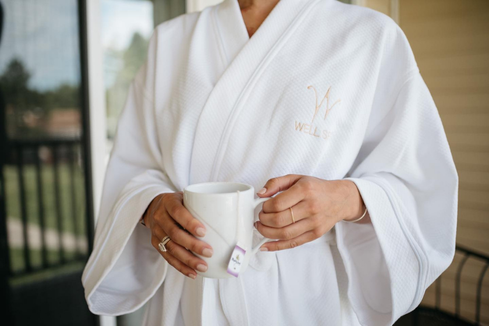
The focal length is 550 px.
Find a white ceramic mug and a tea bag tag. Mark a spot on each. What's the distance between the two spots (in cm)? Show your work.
White ceramic mug: at (224, 222), depth ~ 65.0 cm
Tea bag tag: at (236, 259), depth ~ 66.0 cm
Gap in the image plane ~ 4.8 cm
Depth gap = 66.0 - 65.0 = 1.0 cm
Total distance = sqrt(gap in the image plane**2 + depth gap**2) = sqrt(4.8**2 + 1.0**2) = 4.9 cm
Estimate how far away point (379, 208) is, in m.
0.76
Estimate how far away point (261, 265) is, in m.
0.79
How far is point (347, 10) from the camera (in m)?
0.84
